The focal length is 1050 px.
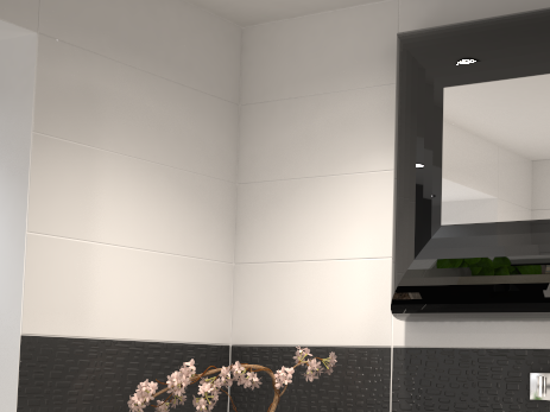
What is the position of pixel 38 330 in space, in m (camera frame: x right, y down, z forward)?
(-0.65, 0.35, 2.97)

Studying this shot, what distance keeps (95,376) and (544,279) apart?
133 centimetres

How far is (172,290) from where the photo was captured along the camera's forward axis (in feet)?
11.2

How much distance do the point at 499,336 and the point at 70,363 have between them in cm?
124

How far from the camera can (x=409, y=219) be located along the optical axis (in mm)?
3000

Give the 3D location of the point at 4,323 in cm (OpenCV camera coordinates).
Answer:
(-74, 33, 297)

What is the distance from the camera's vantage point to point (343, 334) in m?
3.36

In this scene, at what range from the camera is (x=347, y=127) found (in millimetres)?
3466

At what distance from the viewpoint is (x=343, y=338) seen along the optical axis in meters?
3.36

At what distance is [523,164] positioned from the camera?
110 inches

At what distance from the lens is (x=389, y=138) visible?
11.0 feet

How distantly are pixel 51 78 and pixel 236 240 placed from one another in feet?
3.00

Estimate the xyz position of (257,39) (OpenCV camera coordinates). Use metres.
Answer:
(-0.06, -0.58, 3.75)

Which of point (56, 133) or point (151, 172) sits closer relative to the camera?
point (56, 133)

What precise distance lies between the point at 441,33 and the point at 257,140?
0.87 meters

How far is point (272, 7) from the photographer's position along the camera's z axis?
3.58m

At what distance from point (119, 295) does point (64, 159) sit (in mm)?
441

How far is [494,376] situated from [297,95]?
1.19 metres

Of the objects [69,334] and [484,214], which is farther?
[69,334]

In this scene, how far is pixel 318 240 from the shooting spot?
3.47 meters

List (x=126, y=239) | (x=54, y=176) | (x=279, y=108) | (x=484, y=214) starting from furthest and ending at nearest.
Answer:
(x=279, y=108) > (x=126, y=239) > (x=54, y=176) > (x=484, y=214)

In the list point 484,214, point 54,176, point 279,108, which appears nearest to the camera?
point 484,214
